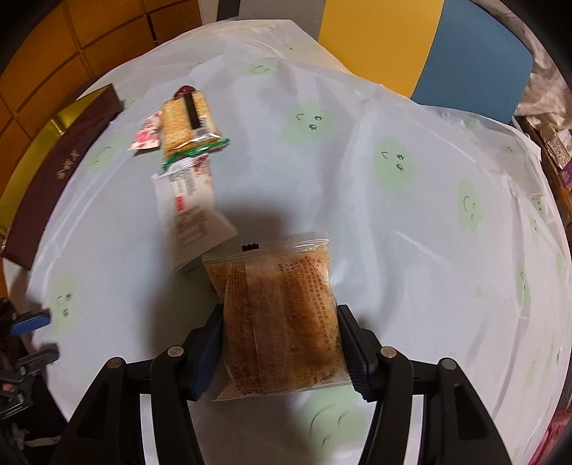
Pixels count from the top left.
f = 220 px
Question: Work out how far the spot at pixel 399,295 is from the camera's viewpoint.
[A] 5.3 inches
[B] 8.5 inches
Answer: [A] 5.3 inches

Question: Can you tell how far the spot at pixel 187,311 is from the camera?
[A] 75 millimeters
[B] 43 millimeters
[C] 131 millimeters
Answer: [C] 131 millimeters

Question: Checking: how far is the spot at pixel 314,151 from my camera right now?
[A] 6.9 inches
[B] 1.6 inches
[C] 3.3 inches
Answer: [A] 6.9 inches

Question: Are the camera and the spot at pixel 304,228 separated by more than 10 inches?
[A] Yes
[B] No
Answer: [B] No

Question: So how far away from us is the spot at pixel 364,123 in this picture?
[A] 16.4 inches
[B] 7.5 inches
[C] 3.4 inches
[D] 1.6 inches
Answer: [B] 7.5 inches

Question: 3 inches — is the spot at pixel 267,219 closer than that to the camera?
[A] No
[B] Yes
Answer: [A] No

